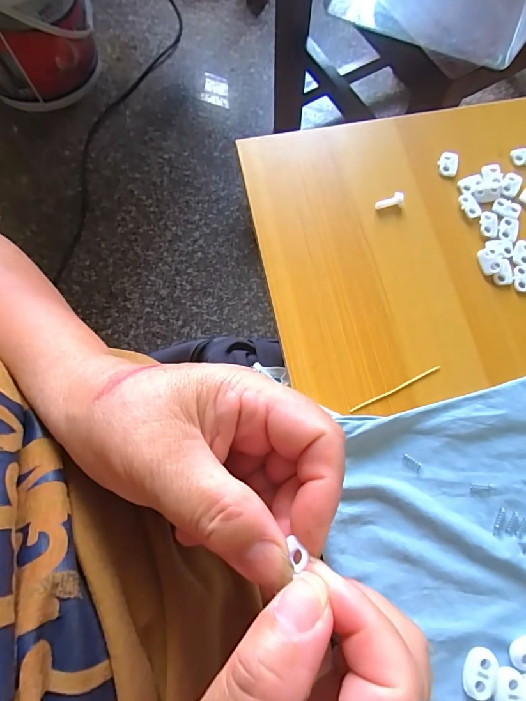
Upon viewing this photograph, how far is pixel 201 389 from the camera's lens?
0.147 meters

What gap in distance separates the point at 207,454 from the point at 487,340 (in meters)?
0.197

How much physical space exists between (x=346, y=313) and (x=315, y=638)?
179 mm

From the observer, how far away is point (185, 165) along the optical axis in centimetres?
97.0

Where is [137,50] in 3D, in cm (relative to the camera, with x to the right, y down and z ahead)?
(-32.6, -78.4, 111.2)

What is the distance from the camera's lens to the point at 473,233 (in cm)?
26.9

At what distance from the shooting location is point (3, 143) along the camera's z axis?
3.489ft

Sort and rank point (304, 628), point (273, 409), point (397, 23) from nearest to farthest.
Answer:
point (304, 628) < point (273, 409) < point (397, 23)

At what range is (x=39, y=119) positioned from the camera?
42.02 inches

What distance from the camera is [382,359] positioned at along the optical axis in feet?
0.789

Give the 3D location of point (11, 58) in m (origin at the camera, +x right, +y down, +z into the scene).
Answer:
(-0.553, -0.641, 0.946)

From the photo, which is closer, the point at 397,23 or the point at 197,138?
the point at 397,23

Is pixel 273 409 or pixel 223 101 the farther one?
pixel 223 101

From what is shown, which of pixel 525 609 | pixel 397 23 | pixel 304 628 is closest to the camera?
pixel 304 628

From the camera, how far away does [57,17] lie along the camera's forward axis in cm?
90.5

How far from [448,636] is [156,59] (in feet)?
4.283

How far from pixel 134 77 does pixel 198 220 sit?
460mm

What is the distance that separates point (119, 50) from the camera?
1110mm

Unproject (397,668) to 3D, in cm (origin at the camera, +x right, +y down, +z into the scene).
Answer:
(3.7, 8.8, 10.3)

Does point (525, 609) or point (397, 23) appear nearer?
point (525, 609)

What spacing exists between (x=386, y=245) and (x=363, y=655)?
0.230 meters

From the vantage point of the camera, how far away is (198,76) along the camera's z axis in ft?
3.554

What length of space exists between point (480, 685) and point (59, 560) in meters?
0.204
